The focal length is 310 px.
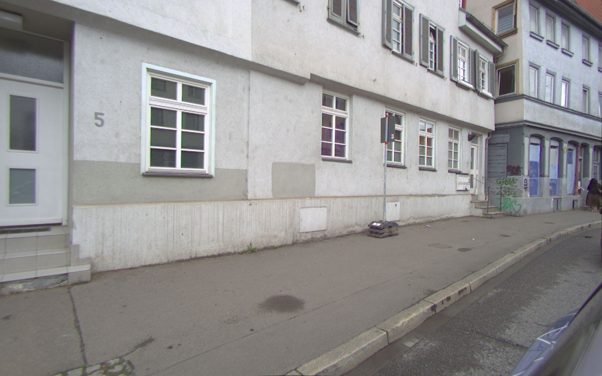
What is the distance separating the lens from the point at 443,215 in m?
11.0

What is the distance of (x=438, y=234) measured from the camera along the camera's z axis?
8.07 metres

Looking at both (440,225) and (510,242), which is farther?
(440,225)

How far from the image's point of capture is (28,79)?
466cm

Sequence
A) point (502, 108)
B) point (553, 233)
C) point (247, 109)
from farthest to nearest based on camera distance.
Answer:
point (502, 108) → point (553, 233) → point (247, 109)

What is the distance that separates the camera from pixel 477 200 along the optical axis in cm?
1250

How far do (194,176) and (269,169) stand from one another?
1555mm

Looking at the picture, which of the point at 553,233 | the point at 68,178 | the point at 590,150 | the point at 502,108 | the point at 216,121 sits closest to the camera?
the point at 68,178

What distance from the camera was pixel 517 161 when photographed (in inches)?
529

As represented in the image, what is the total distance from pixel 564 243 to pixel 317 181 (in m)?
6.51

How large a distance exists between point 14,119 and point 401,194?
913 cm

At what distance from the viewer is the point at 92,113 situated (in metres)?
4.44

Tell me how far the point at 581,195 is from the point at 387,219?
1429 cm

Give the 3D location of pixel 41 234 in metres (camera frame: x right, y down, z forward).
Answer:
(-3.50, 0.66, 4.27)

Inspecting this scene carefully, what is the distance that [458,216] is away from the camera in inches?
462

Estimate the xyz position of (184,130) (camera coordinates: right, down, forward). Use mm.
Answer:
(-1932, -896, 5334)

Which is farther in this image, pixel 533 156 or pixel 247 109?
pixel 533 156

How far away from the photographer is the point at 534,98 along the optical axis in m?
13.6

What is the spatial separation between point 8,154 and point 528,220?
571 inches

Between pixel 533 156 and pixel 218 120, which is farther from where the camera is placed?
pixel 533 156

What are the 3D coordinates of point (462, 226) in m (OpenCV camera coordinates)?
(5.09, 1.24, 9.61)

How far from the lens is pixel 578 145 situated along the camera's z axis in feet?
52.9

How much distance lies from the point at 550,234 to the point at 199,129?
9465 mm
